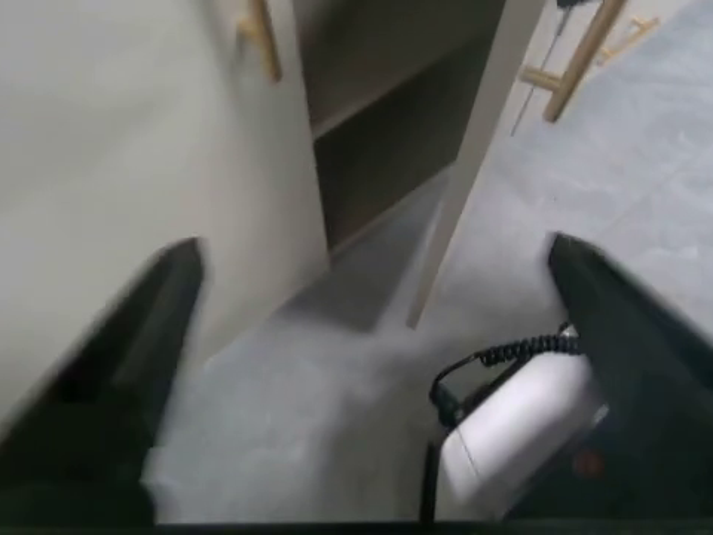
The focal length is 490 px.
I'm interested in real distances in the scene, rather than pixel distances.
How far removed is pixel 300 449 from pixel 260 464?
0.224 feet

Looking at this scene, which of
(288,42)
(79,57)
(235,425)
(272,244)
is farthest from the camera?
(235,425)

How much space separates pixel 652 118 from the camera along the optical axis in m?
1.002

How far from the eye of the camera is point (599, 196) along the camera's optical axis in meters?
0.942

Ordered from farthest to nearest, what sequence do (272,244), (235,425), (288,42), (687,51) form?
(687,51)
(235,425)
(272,244)
(288,42)

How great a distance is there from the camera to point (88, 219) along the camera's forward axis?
0.329 meters

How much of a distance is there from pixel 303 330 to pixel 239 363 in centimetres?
12.2

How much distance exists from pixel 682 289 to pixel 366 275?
0.587 metres

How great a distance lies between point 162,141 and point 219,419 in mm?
581

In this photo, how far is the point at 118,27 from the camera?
0.245 metres

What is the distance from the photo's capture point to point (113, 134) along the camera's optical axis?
29.1 centimetres

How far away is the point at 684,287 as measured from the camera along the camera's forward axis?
2.969 feet

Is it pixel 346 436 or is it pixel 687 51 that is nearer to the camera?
pixel 346 436

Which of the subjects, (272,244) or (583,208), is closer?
(272,244)

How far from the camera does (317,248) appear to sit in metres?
0.638

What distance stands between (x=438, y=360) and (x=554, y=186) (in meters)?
0.410

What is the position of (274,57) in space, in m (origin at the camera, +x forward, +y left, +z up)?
(0.307, 0.052, 0.134)

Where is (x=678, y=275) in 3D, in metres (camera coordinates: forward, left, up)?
(0.911, -0.599, -0.015)

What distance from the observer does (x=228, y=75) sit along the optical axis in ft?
1.046

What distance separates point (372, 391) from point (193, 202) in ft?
1.737

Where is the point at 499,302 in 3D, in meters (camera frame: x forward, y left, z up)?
(0.880, -0.259, -0.062)

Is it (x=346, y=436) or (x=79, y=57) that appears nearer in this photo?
(x=79, y=57)

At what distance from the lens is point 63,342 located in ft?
1.353
